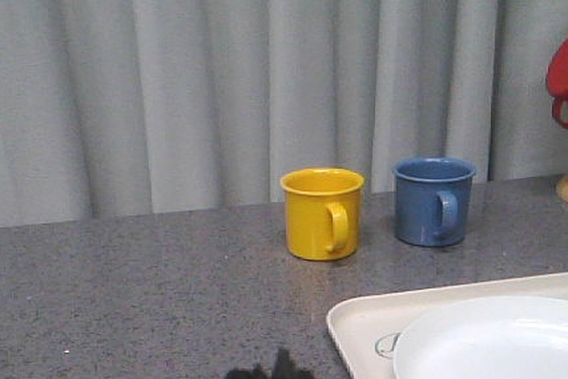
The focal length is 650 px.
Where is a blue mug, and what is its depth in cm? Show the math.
Location: (432, 185)
Endpoints: (395, 201), (468, 201)
Span in the image = 468 − 395 = 73 px
Physical span ≈ 6.6 cm
Depth = focal length × physical span ÷ span in the image = 650 × 6.6 ÷ 73 = 58.8 cm
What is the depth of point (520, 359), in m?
0.427
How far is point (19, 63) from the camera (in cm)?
64.9
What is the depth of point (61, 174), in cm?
69.7
